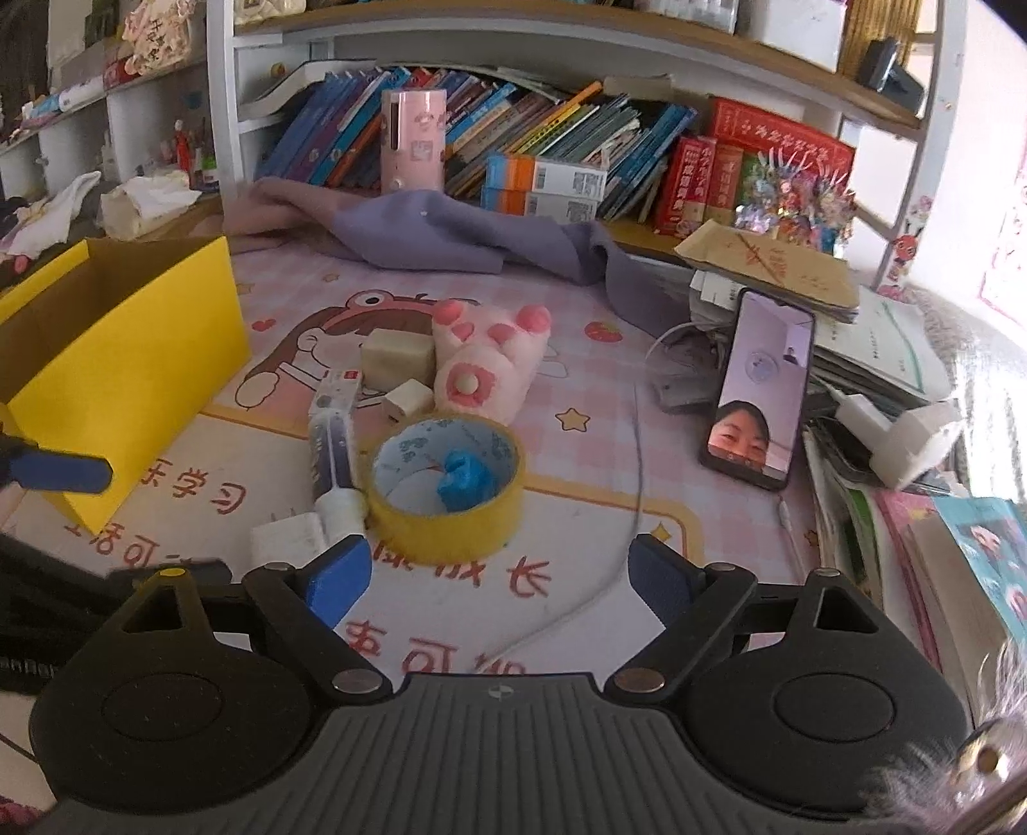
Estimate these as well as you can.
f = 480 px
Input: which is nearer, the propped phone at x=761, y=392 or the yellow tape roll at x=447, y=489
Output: the yellow tape roll
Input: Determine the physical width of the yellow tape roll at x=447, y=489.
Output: 8.2 cm
